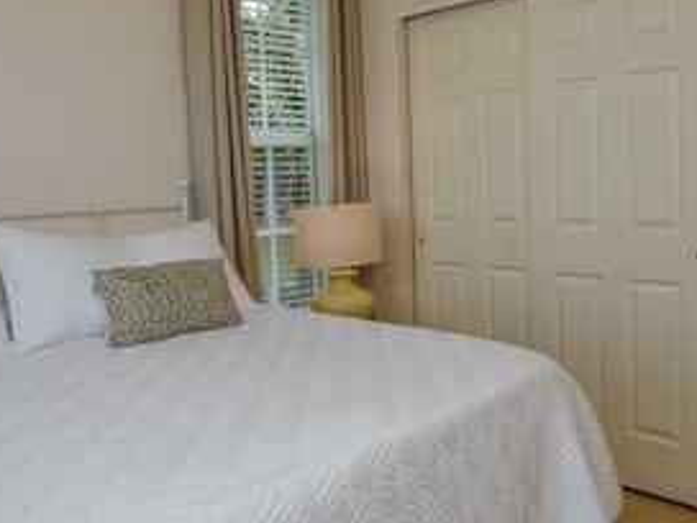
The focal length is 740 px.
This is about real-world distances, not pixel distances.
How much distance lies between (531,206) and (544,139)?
29 cm

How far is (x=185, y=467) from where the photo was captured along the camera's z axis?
1337 millimetres

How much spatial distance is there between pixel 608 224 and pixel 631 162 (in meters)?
0.26

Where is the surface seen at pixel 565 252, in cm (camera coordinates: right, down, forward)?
(88, -5, 299)

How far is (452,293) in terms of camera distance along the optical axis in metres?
3.50

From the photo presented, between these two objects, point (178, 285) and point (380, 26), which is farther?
point (380, 26)

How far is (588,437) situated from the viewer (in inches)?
75.4

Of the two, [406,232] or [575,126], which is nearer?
[575,126]

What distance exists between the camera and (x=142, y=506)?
1.21 m

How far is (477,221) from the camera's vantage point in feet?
11.0

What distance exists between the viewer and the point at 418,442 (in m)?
1.50

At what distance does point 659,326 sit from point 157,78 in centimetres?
224

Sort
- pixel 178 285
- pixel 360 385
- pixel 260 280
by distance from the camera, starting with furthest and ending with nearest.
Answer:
pixel 260 280
pixel 178 285
pixel 360 385

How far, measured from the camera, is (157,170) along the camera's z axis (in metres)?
3.14

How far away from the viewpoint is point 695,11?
2490 mm

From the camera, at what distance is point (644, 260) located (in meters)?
2.75

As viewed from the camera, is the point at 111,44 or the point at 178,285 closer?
the point at 178,285

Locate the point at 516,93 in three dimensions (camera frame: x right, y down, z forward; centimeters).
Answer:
(73, -73, 311)

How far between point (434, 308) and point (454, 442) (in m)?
2.04

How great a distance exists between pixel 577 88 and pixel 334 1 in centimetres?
133

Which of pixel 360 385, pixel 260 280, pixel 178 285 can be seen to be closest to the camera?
pixel 360 385

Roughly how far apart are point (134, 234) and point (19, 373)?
105 centimetres

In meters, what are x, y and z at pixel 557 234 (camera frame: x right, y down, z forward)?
(0.86, -0.12, 3.00)
